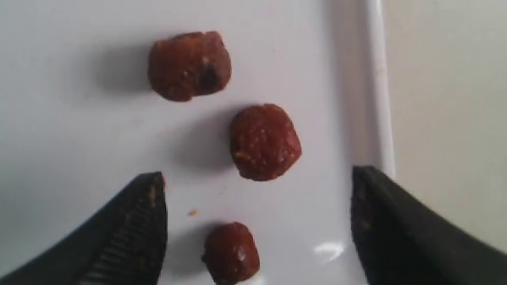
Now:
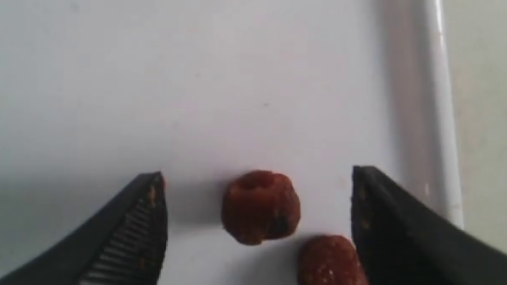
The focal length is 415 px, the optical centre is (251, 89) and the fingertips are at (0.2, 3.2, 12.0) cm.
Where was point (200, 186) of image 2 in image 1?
[128, 47]
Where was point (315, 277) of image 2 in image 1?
[247, 137]
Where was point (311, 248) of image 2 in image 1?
[243, 113]
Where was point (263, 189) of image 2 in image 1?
[192, 38]
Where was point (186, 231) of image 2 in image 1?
[116, 100]
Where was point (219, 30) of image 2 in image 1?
out of view
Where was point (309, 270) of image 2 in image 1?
[241, 132]
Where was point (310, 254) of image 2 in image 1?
[242, 119]
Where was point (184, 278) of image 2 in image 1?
[115, 150]
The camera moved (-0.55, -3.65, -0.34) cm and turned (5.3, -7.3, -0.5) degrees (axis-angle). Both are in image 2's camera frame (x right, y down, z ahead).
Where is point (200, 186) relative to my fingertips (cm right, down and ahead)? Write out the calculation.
Same point in image 1: (128, 47)
Lens distortion: small
With the camera's turn undone = (128, 47) rotated by (-5.3, 7.3, 0.5) degrees = (184, 85)
Parallax in y = 85 − 186 = -101 px
Pixels from centre = 85 − 89 = -4 px
Depth = (focal length × move down − pixels from centre × move ahead) ÷ parallax = (415 × (-3.65) − (-4) × (-0.34)) ÷ (-101) = (-1514.75 − 1.36) ÷ (-101) = -1516.11 ÷ (-101) = 15.0 cm
Right of the camera = (x − centre x) × depth ÷ focal length = (200 − 251) × 15.0 ÷ 415 = -1.8 cm
Down from the camera = (y − centre y) × depth ÷ focal length = (186 − 89) × 15.0 ÷ 415 = 3.5 cm
From the fingertips = (right, down, depth) − fingertips = (-1.8, 3.5, 15.0) − (0.2, 3.2, 12.0) = (-2.0, 0.3, 3.0) cm
Is that point where the fingertips would close? no
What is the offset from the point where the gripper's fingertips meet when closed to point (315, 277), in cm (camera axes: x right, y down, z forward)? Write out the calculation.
Same point in image 1: (247, 137)
Lens distortion: small
With the camera's turn undone = (247, 137) rotated by (-5.3, 7.3, 0.5) degrees = (300, 177)
Parallax in y = 177 − 277 = -100 px
Pixels from centre = 177 − 89 = 88 px
Depth = (focal length × move down − pixels from centre × move ahead) ÷ parallax = (415 × (-3.65) − 88 × (-0.34)) ÷ (-100) = (-1514.75 − (-29.92)) ÷ (-100) = -1484.83 ÷ (-100) = 14.8 cm
Right of the camera = (x − centre x) × depth ÷ focal length = (315 − 251) × 14.8 ÷ 415 = 2.3 cm
Down from the camera = (y − centre y) × depth ÷ focal length = (277 − 89) × 14.8 ÷ 415 = 6.7 cm
From the fingertips = (right, down, depth) − fingertips = (2.3, 6.7, 14.8) − (0.2, 3.2, 12.0) = (2.1, 3.5, 2.8) cm
Is that point where the fingertips would close? no
